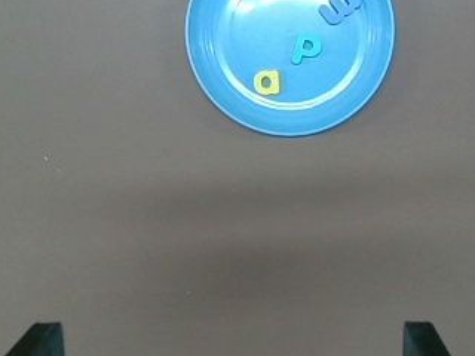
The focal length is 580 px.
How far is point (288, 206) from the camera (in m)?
0.586
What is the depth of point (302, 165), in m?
0.582
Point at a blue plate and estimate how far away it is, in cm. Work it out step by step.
Location: (288, 21)
Endpoints: (186, 31), (394, 31)
Size in the image = 394 - 186 = 208 px
Real size: about 19.7 cm
Depth = focal length * real size / size in the image = 580 * 19.7 / 208 = 54.9 cm
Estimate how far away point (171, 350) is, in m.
0.606
